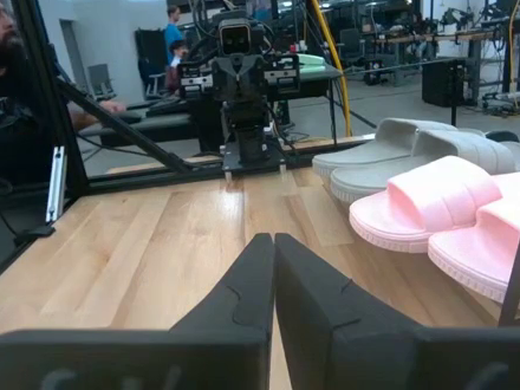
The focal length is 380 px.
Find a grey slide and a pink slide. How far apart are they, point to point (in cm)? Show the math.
Grey slide: at (507, 157), depth ≈ 43.5 cm
Pink slide: at (434, 199), depth ≈ 33.9 cm
Gap across the image ≈ 14.0 cm
Depth gap = 43.5 − 33.9 = 9.6 cm
Straight-line distance = √(gap across the image² + depth gap²) = √(14.0² + 9.6²) = 17.0 cm
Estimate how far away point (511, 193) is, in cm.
32.1
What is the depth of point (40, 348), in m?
0.03
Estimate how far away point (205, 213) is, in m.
0.61
